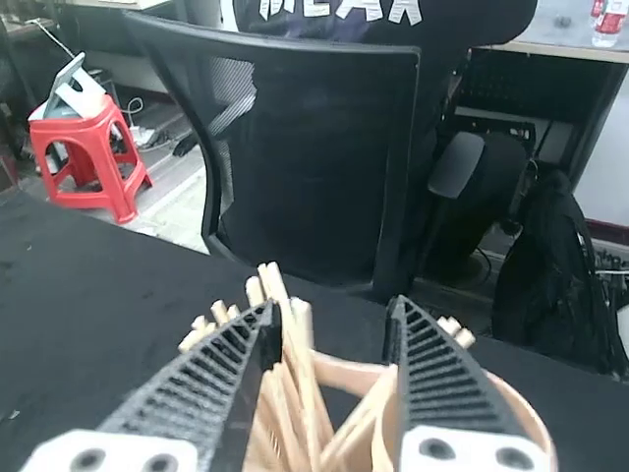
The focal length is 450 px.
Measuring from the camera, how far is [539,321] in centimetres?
97.6

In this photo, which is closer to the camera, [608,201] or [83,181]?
[608,201]

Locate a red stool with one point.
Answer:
[85,157]

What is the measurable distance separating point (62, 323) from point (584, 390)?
1.650ft

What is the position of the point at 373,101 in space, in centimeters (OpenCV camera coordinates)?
(8.3, -16.4, 57.3)

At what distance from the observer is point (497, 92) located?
4.071 ft

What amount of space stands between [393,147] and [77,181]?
1504 mm

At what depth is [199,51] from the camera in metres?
0.590

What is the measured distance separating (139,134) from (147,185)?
13.03 inches

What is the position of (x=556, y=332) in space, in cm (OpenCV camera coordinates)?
(51.7, 21.6, 93.6)

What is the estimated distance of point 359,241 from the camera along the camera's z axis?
2.440 ft

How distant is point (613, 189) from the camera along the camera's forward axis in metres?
1.377

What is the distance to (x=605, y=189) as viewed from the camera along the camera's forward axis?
1383mm

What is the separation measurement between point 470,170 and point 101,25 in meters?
1.685

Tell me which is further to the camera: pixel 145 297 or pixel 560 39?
pixel 560 39

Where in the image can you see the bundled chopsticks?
(290, 383)

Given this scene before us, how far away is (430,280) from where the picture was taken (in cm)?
125.8

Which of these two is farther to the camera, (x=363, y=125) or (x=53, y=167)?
(x=53, y=167)

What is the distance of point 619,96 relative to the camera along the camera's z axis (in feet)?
3.930

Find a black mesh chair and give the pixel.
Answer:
(314, 147)
